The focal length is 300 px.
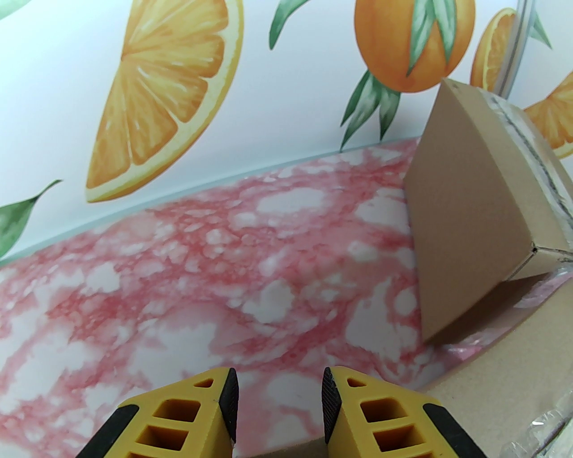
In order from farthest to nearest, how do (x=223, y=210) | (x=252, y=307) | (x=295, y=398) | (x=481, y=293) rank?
(x=223, y=210) > (x=252, y=307) > (x=295, y=398) > (x=481, y=293)

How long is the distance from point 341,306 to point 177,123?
27.0 cm

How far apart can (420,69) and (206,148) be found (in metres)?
0.350

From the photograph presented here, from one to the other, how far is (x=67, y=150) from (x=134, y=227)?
0.429 feet

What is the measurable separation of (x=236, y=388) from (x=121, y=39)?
307mm

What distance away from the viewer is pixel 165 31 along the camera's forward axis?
232mm

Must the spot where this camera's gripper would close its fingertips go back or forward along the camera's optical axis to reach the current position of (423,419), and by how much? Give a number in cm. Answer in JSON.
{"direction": "back", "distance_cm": 3.7}

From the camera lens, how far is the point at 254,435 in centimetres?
20.6

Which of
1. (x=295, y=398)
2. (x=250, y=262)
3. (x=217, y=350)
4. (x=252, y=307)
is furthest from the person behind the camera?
(x=250, y=262)

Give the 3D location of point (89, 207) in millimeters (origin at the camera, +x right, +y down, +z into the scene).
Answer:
(-254, -31, 345)

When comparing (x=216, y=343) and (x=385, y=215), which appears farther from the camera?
(x=385, y=215)

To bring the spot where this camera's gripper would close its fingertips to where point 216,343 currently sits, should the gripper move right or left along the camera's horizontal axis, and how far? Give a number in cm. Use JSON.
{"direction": "left", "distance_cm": 5.1}

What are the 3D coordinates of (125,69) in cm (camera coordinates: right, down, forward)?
(-15.8, -16.6, 24.4)

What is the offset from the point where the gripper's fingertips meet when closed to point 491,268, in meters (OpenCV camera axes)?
(0.150, -0.020, 0.072)

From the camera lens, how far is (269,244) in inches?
12.82

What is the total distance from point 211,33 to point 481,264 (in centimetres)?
32.3

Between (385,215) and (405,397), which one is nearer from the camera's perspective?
(405,397)

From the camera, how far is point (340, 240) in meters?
0.331

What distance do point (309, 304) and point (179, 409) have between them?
0.732ft

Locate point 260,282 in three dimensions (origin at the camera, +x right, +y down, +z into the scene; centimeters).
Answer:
(-1.8, 5.1, 29.8)

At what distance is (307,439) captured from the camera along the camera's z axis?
0.203 meters

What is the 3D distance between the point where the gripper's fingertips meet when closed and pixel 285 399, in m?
0.167

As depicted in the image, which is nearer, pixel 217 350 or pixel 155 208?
pixel 217 350

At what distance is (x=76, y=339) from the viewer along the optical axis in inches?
9.65

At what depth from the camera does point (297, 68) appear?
1.069 feet

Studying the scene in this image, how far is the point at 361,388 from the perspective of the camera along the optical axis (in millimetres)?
72

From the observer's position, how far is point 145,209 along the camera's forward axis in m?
0.357
